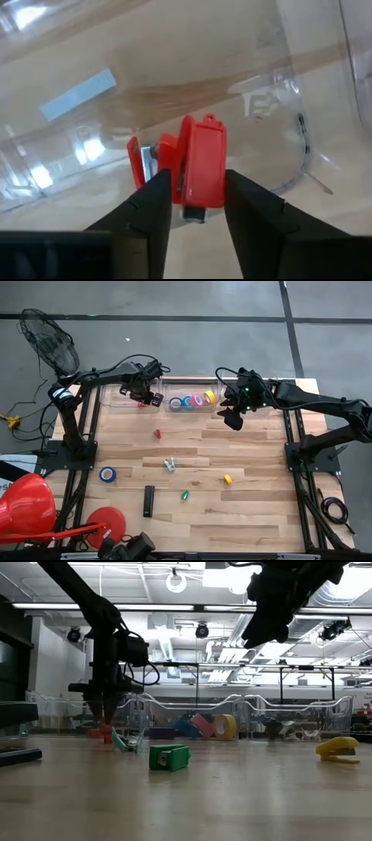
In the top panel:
the spot at pixel <290, 54> depth: 12.8 centimeters
the red stapler remover at <192, 166> depth (from camera): 9.8 centimeters
lens-to-spot at pixel <279, 104> distance: 13.5 centimeters
distance between the red stapler remover at <192, 166> and the spot at pixel <279, 104>: 6.7 centimeters
